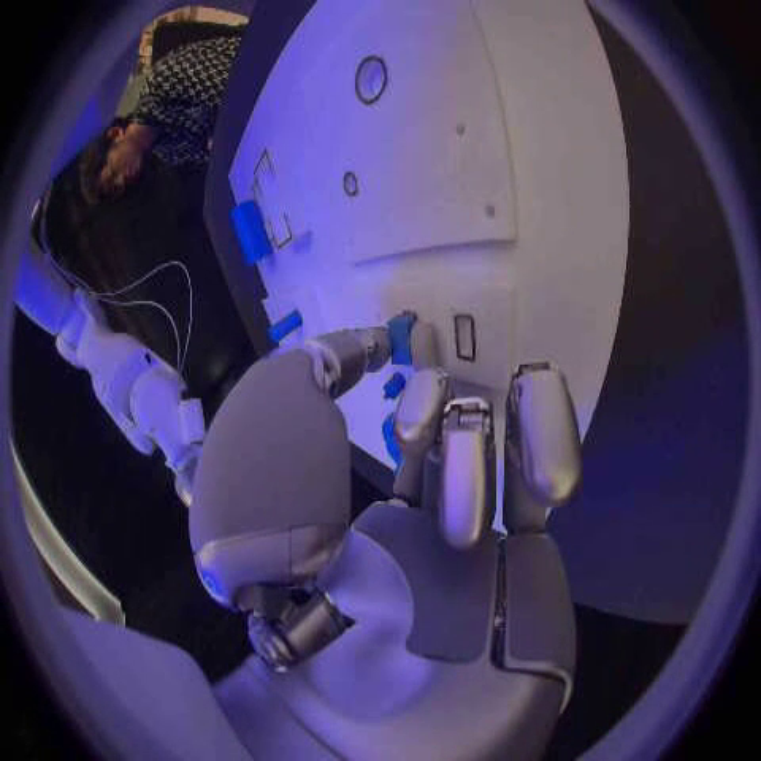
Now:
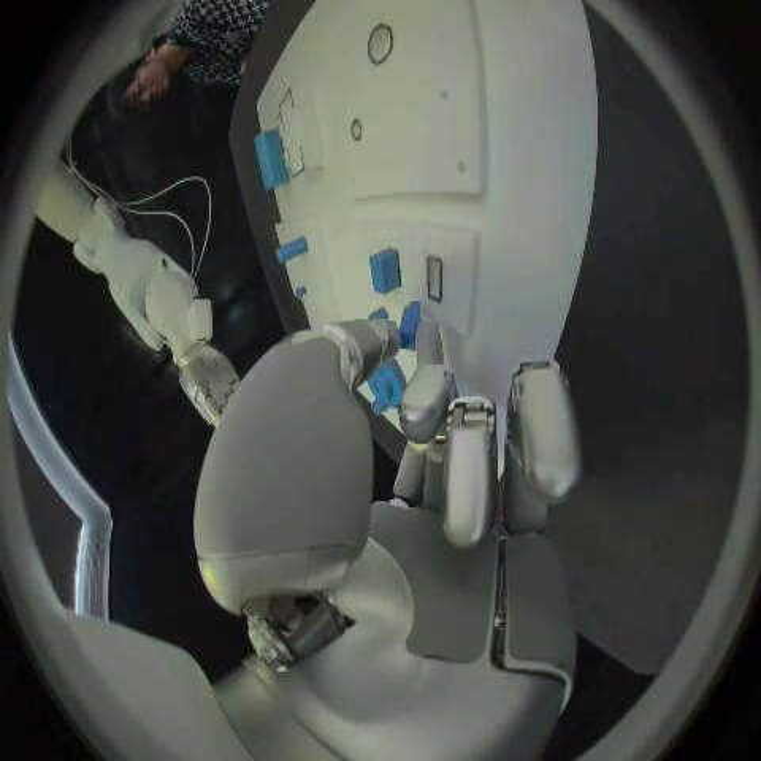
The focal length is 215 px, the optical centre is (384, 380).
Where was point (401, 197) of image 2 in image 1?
[415, 253]
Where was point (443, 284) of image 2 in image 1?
[476, 342]
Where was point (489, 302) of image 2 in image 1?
[528, 351]
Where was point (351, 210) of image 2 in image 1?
[351, 275]
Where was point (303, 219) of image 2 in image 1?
[294, 292]
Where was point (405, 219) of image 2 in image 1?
[422, 278]
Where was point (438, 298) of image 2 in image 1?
[470, 357]
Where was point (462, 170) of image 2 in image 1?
[491, 214]
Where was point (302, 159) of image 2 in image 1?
[287, 227]
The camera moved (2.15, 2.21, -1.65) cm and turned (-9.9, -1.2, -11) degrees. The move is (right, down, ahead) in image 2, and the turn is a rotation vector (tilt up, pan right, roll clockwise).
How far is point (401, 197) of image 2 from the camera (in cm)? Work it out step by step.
Same point in image 1: (415, 253)
Lens distortion: too large to triangulate
Estimated depth: about 12.0 cm
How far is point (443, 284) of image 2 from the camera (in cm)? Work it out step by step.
Same point in image 1: (476, 342)
Lens distortion: too large to triangulate
Estimated depth: about 12.5 cm
